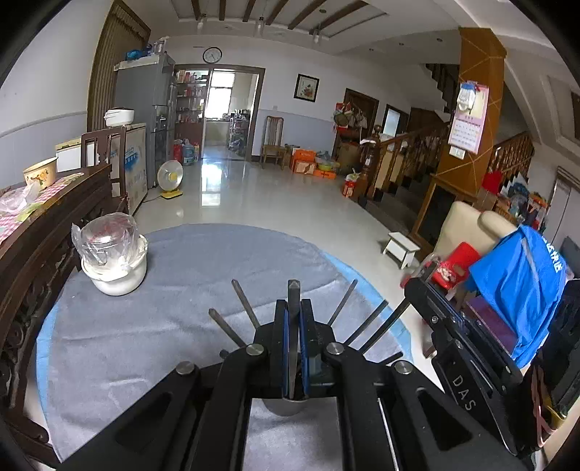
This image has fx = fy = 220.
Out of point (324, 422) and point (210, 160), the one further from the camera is point (210, 160).
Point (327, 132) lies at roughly 14.2 ft from the camera.
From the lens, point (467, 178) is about 4.8 ft away.
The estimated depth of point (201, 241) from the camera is 2.1 ft.
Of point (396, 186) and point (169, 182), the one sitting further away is point (396, 186).
